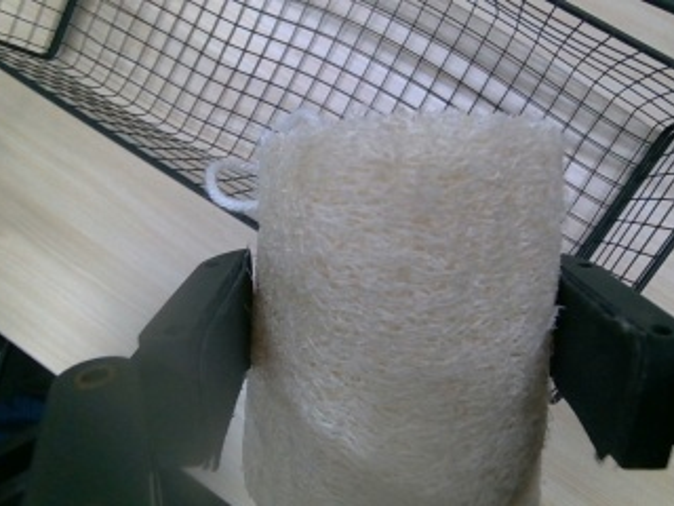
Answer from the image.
Operator: Which of the cream loofah sponge @ (401, 317) and the surface at (83, 327) is at the front, depth-wise?
Robot: cream loofah sponge @ (401, 317)
